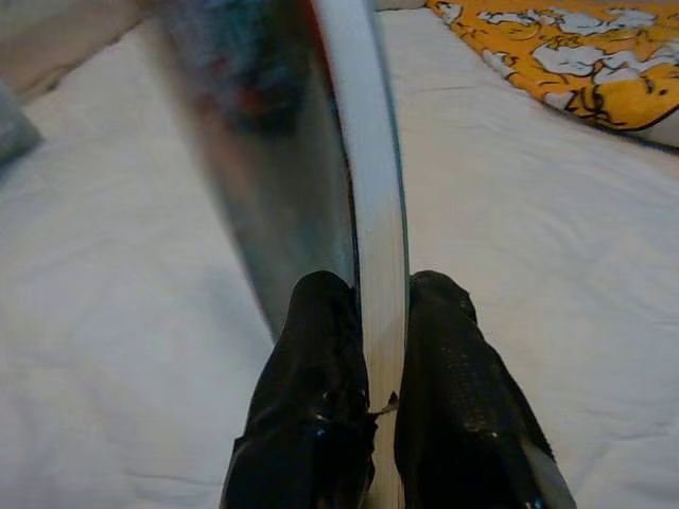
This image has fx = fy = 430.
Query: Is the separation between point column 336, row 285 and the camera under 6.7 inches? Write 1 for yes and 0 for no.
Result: 1
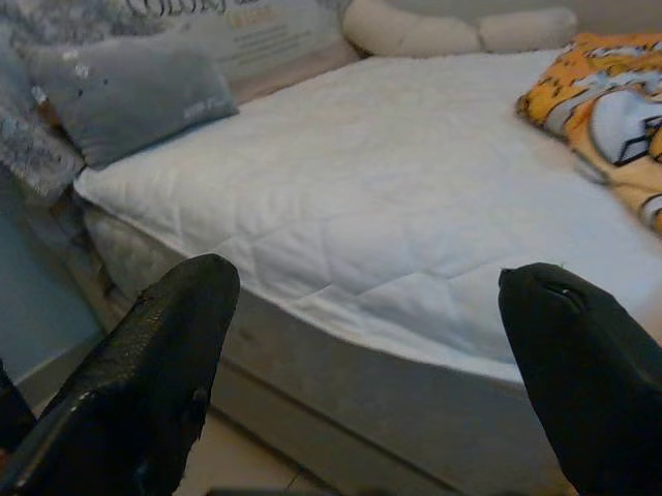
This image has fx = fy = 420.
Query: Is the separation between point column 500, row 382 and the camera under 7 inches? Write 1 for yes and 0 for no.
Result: 0
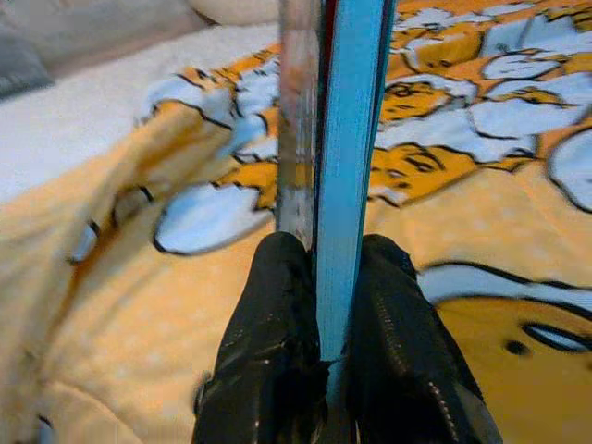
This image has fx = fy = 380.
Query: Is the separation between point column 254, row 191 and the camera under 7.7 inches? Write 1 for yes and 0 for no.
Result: 0
